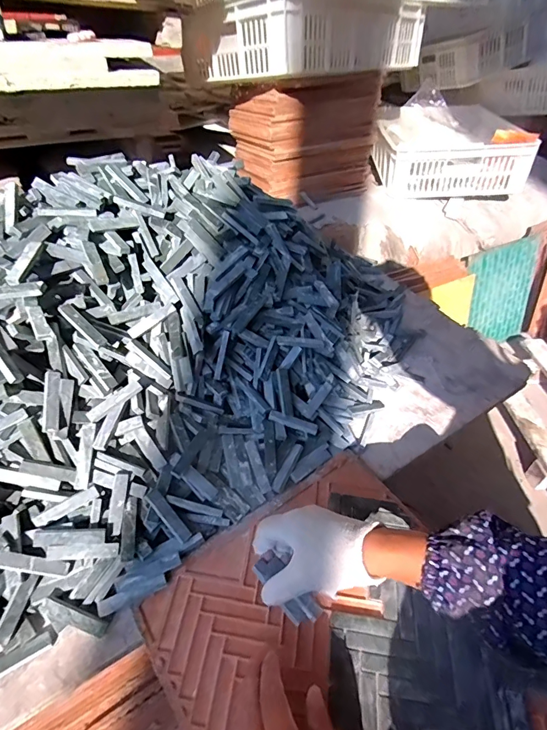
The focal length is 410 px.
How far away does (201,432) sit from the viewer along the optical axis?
47.1 centimetres

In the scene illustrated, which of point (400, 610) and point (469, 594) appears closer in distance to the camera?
point (469, 594)

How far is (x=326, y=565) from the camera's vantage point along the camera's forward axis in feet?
1.096

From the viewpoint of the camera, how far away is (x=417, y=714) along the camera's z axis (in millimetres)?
340

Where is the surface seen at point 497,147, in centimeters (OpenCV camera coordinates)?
(63.6, -61.7, 115.8)

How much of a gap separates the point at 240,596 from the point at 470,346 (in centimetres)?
50.9

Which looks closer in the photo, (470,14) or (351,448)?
(351,448)

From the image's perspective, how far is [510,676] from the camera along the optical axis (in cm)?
35.4

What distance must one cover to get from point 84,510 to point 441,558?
341 mm

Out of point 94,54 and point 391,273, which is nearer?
point 94,54

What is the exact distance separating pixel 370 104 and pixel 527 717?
116.9 centimetres

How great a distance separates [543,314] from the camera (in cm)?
136.9

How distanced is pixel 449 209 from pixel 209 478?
1125 mm

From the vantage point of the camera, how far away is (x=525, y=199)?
4.298ft

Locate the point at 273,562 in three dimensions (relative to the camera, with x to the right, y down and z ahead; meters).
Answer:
(0.000, 0.190, 0.392)

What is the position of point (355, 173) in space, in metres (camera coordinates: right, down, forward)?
(0.234, -0.544, 1.160)

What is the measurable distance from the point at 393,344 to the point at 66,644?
54.4 centimetres

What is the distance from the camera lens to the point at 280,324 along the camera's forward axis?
0.547m

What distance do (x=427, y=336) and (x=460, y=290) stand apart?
54.8 centimetres

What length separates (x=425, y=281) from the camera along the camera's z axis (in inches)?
41.15

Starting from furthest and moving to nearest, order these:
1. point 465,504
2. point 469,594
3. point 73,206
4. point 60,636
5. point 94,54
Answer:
point 465,504 > point 94,54 > point 73,206 > point 60,636 > point 469,594

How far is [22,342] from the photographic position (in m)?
0.412

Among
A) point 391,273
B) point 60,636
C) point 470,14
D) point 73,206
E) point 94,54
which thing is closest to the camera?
point 60,636
